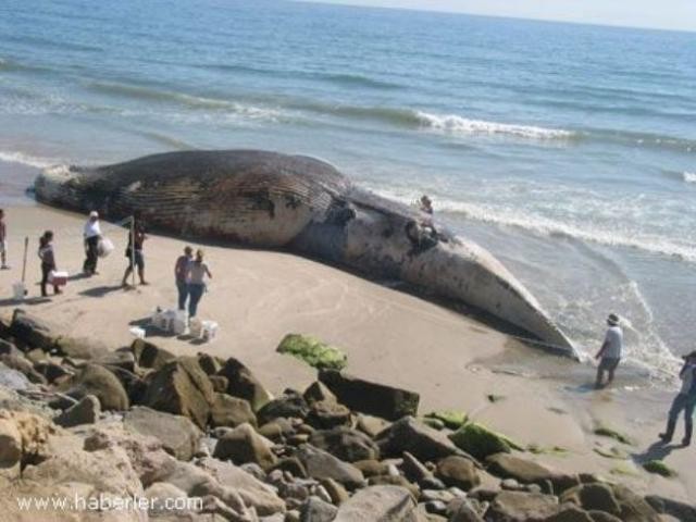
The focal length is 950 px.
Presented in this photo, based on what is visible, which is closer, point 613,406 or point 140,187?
point 613,406

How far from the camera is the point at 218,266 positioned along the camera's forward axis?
18141 mm

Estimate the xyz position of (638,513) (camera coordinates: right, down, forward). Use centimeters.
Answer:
(300, 261, 985)

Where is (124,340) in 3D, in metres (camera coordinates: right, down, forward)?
(-3.29, 1.18, 14.04)

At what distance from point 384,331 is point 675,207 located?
1606cm

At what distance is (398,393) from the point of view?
1248 centimetres

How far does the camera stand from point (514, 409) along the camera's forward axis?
13.9 metres

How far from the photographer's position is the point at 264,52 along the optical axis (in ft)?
232

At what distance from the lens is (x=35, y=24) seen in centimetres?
7656

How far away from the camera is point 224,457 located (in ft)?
32.4

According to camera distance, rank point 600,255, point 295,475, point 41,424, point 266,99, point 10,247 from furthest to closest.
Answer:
point 266,99, point 600,255, point 10,247, point 295,475, point 41,424

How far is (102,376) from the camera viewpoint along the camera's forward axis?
10828 mm

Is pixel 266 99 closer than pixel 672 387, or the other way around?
pixel 672 387

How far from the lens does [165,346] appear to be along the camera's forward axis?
1402 centimetres

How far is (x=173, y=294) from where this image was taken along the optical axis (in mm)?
16281

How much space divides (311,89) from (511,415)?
131 ft

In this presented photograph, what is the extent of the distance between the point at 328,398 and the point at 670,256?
13.9 m

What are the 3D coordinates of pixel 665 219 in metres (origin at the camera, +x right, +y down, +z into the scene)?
(9.01, -1.19, 27.12)

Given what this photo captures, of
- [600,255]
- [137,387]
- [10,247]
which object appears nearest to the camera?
[137,387]

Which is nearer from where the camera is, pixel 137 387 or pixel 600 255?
pixel 137 387

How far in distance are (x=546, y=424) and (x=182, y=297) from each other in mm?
5943

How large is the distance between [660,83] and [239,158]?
191ft

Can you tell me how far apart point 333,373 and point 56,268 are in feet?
18.7
